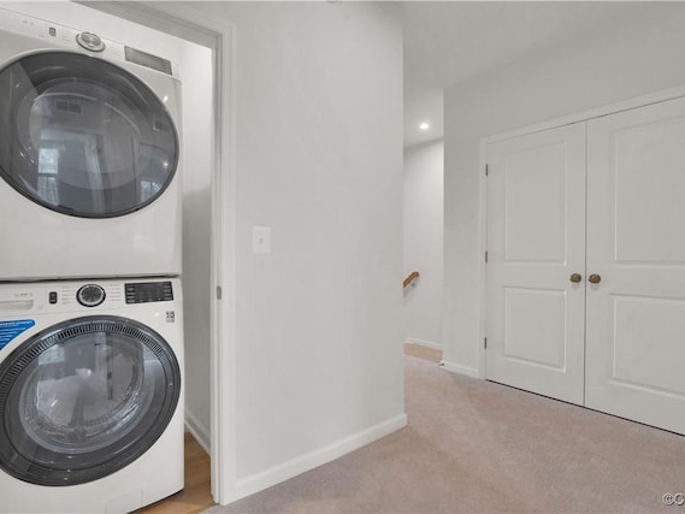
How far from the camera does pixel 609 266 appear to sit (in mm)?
2423

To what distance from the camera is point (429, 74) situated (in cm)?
310

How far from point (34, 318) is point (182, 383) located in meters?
0.56

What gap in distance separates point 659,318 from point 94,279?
2.89 m

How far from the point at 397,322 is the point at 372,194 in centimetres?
74

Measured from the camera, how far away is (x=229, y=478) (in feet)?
5.17

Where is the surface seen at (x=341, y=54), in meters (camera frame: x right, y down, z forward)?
(0.00, -1.02, 1.95)

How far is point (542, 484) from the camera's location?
1662 millimetres

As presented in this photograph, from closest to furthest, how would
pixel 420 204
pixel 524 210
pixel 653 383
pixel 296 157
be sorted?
1. pixel 296 157
2. pixel 653 383
3. pixel 524 210
4. pixel 420 204

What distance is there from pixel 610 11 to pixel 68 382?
10.8ft

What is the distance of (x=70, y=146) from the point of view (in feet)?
4.44

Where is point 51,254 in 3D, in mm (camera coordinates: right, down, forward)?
(-982, -8, 1329)

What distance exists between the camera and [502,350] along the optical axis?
3.01 meters

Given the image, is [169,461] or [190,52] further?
[190,52]

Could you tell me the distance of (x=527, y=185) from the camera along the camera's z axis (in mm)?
2831

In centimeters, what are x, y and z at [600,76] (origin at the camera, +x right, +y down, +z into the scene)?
(167, -117, 245)

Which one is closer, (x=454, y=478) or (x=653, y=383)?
(x=454, y=478)

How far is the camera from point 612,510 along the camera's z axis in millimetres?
1495

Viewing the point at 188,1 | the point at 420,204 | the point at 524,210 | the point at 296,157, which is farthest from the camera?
the point at 420,204

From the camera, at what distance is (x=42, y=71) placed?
1.29 m

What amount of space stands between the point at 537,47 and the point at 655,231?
1.50 metres

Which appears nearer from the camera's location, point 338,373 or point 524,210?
point 338,373

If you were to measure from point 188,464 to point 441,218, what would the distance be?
3.43m
